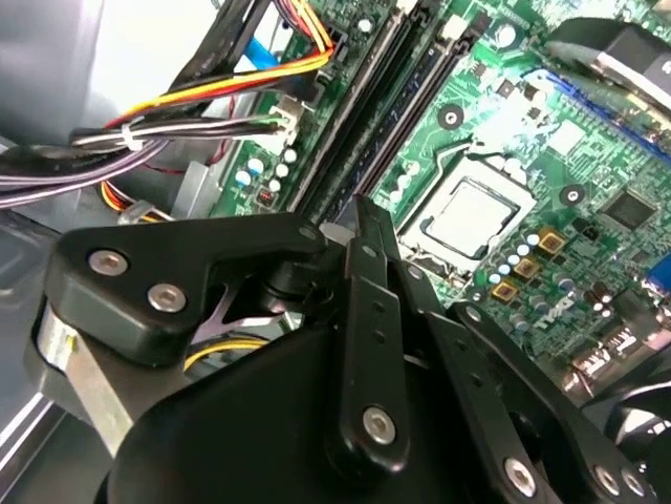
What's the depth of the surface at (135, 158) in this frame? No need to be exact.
16 centimetres
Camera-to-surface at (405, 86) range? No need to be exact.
18 centimetres
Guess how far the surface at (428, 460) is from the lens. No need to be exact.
7 centimetres
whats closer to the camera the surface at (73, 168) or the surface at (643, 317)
the surface at (73, 168)
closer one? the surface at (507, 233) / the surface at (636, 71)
the surface at (636, 71)
